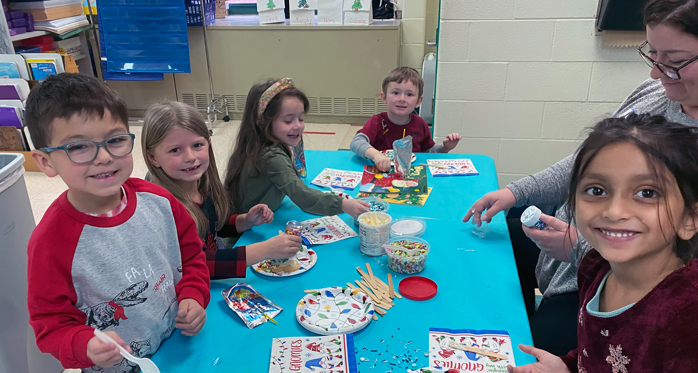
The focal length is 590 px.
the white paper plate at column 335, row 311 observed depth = 119.2 cm
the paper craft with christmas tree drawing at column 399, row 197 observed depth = 170.5 cm
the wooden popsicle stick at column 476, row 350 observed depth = 108.7 cm
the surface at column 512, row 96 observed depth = 251.9 cm
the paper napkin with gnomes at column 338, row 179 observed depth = 187.1 cm
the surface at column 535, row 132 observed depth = 258.2 cm
